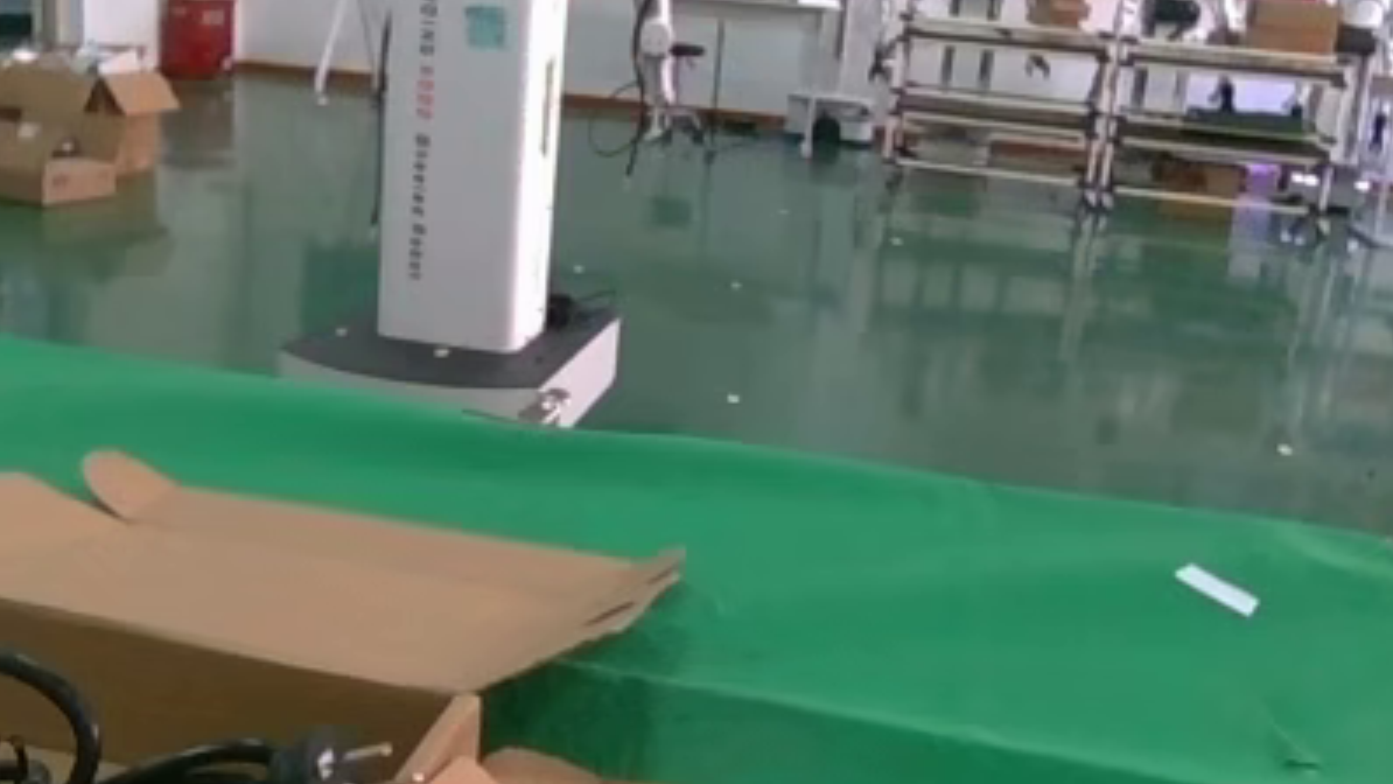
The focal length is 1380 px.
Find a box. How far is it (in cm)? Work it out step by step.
Pixel: (1282, 26)
Opposite edges: (1246, 22), (1340, 30)
Size in pixels = sqrt((1340 - 1246)^2 + (30 - 22)^2) = 94 px
Physical size ≈ 36.9 cm
Depth = focal length * physical size / size in pixels = 1380 * 36.9 / 94 = 541.7 cm
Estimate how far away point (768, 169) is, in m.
5.954
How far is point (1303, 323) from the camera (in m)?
4.368
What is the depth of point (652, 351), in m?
3.624
